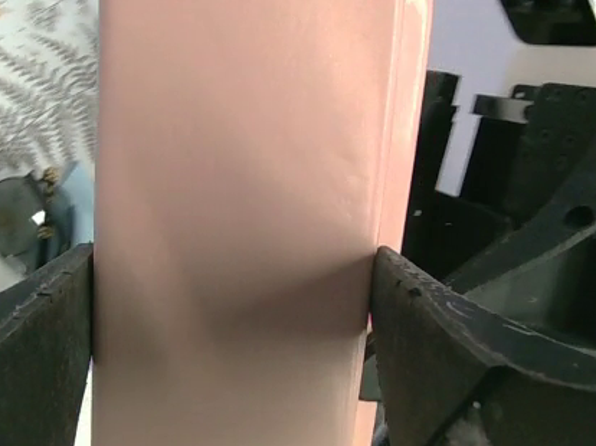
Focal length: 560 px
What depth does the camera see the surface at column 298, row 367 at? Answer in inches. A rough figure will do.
6
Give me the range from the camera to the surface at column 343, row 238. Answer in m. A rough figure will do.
0.14
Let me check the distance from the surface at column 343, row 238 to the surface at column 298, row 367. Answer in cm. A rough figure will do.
4
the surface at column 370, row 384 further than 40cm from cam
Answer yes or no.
no
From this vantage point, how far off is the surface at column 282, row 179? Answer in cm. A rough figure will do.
13
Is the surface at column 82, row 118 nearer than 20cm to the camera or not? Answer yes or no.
no
